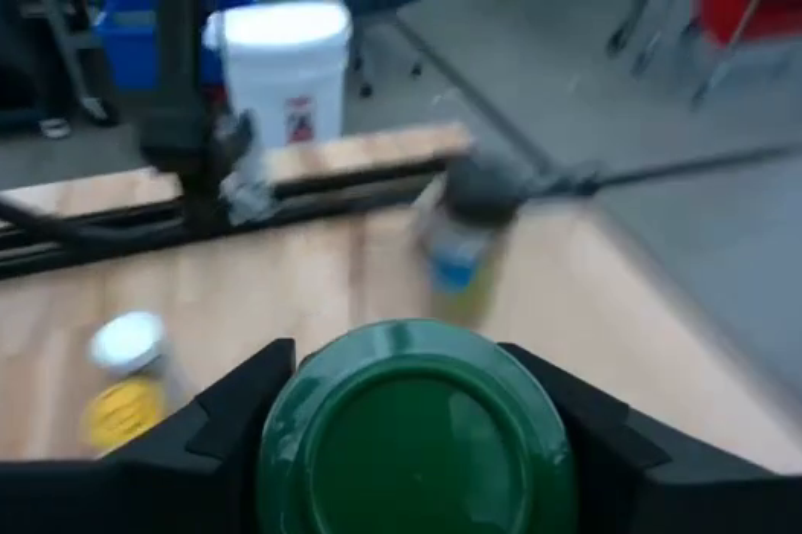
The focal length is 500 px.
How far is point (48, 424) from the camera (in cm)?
43.4
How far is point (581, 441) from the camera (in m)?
0.071
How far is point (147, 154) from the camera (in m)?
0.509
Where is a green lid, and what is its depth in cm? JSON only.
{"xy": [417, 452], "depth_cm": 6.6}
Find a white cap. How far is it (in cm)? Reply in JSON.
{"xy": [125, 344], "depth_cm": 36.3}
